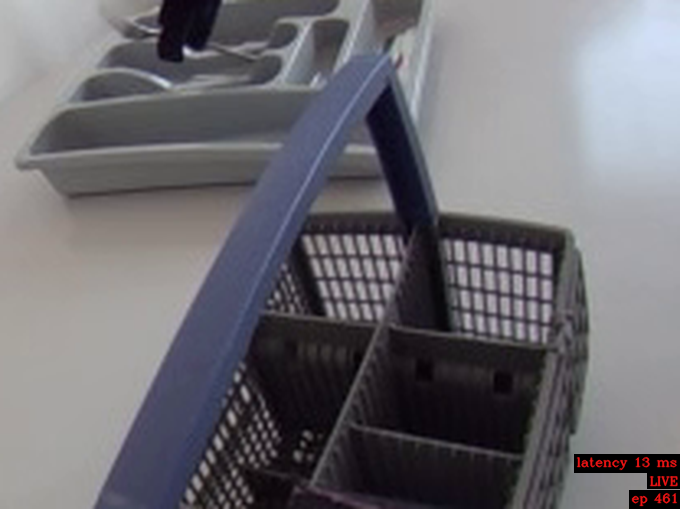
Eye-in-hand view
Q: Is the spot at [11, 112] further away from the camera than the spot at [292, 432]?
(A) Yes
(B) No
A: A
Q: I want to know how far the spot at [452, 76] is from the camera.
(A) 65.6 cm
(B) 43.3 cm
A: A
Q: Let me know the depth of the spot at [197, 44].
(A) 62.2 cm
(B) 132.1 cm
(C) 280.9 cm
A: A
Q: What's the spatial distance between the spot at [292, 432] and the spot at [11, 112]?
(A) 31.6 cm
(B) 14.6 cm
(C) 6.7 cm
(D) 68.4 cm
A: D
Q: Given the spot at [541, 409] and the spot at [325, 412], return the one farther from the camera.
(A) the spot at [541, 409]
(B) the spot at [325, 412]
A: B
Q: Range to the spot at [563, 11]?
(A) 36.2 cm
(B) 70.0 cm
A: B
